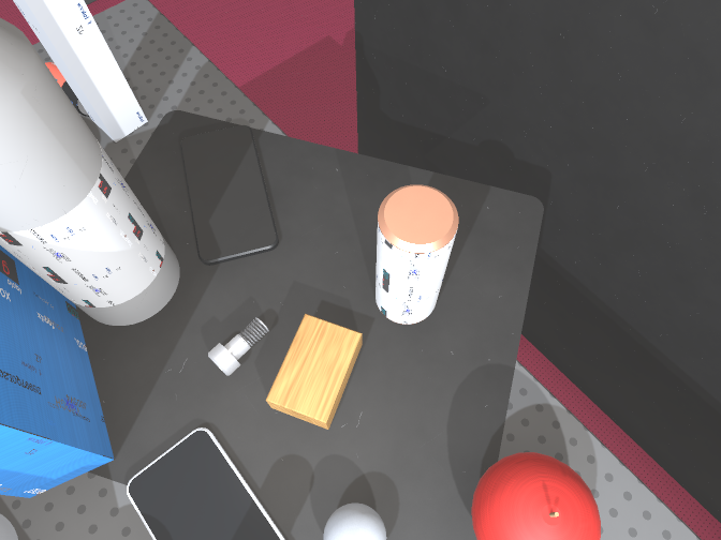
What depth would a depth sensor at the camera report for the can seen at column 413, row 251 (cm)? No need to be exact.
33 centimeters

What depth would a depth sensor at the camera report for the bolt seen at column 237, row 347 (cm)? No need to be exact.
42 centimeters

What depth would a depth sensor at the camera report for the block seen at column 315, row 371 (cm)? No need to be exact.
40 centimeters

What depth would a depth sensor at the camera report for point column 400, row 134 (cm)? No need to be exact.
106 centimeters

